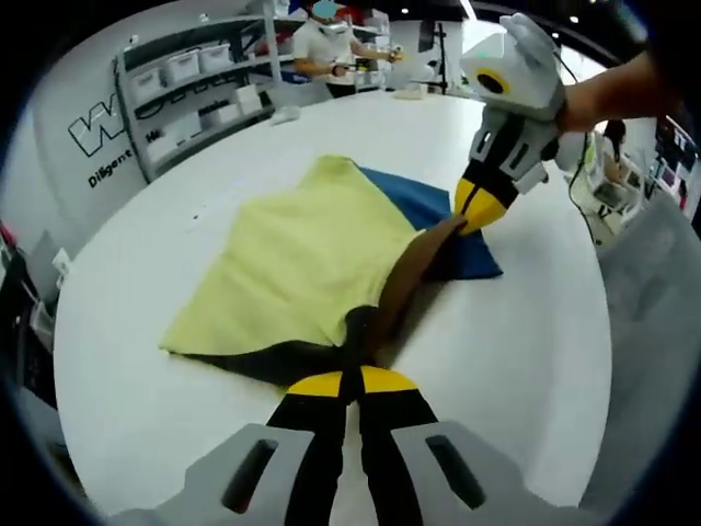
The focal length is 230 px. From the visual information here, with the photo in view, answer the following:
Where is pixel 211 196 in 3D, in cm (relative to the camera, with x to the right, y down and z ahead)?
(-26.7, -12.3, 36.2)

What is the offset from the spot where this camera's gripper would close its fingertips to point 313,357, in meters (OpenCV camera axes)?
(-0.023, 0.007, 0.008)

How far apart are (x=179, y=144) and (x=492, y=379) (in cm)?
240.4

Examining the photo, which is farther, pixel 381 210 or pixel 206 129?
pixel 206 129

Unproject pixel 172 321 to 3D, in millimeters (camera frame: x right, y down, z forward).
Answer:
(-189, 61, 180)

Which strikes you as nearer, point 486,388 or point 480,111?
point 486,388

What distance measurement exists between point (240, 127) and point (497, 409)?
2963mm

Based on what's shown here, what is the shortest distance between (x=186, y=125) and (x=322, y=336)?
2.366 m

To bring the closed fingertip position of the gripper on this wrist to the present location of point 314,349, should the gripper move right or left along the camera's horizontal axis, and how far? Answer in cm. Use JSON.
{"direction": "left", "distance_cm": 2.2}

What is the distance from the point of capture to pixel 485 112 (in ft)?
0.536

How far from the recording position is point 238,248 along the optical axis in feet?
0.733

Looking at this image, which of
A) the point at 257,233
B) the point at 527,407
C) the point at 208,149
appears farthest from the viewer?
the point at 208,149

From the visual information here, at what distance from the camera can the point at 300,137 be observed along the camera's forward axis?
0.557 m

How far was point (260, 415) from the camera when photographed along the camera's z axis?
0.416ft

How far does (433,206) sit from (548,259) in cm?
15.4

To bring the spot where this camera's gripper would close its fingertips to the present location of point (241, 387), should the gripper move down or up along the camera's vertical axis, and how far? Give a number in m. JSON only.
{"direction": "down", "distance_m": 0.043}

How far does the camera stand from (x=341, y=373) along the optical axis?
0.333 feet

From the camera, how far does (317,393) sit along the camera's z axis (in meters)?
0.080

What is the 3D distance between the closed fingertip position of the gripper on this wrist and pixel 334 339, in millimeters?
17

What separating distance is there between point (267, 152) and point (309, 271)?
443 mm

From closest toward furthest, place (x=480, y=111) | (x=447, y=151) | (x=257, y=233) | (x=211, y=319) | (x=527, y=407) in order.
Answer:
1. (x=527, y=407)
2. (x=211, y=319)
3. (x=257, y=233)
4. (x=447, y=151)
5. (x=480, y=111)

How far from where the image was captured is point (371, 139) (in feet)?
1.585

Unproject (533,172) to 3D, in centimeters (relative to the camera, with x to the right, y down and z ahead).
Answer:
(13.7, -6.9, 12.9)

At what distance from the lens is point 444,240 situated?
0.572ft

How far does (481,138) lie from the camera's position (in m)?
0.172

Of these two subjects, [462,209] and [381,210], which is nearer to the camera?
[462,209]

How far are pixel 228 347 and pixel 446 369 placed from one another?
166mm
